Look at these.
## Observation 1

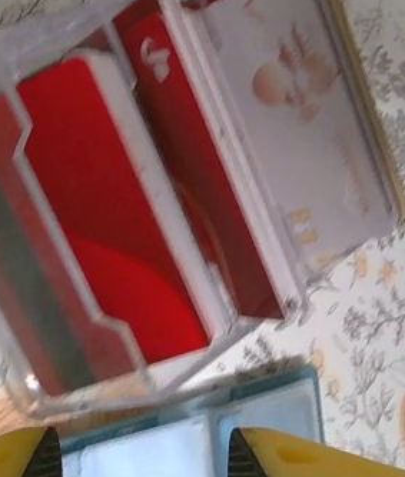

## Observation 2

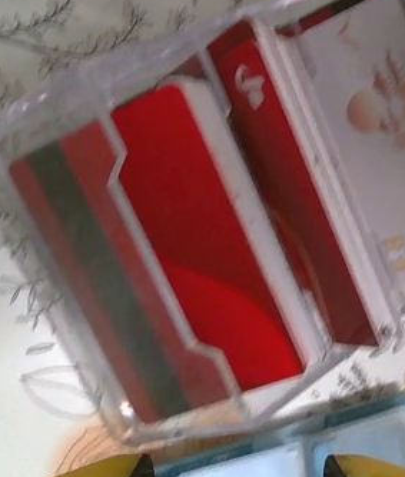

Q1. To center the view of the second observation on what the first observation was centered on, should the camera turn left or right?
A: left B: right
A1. B: right

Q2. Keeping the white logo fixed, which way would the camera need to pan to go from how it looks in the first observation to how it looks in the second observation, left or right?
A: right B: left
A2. B: left

